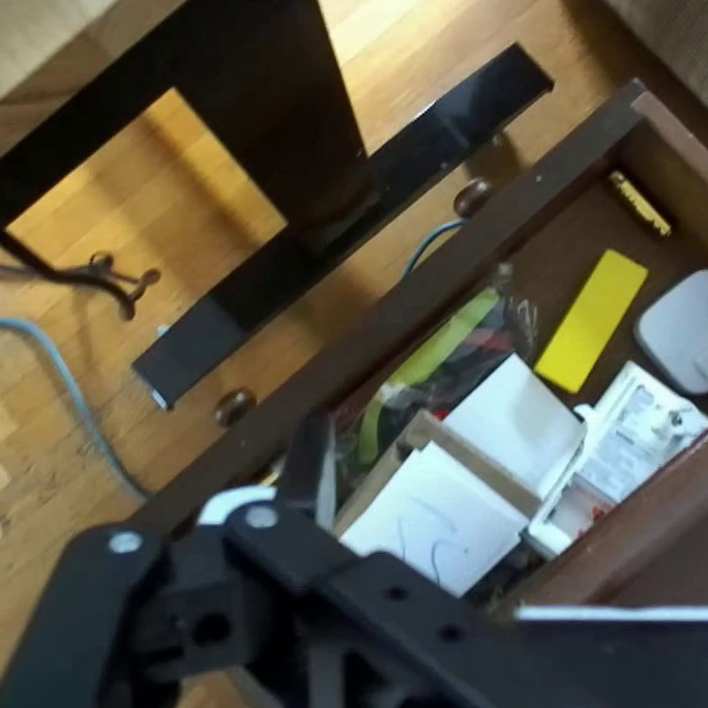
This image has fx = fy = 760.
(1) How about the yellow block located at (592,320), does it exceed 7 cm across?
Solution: No.
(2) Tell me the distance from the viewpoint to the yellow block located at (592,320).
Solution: Estimated at 44.4 cm.
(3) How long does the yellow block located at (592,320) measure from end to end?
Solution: Best guess, 8.7 cm.
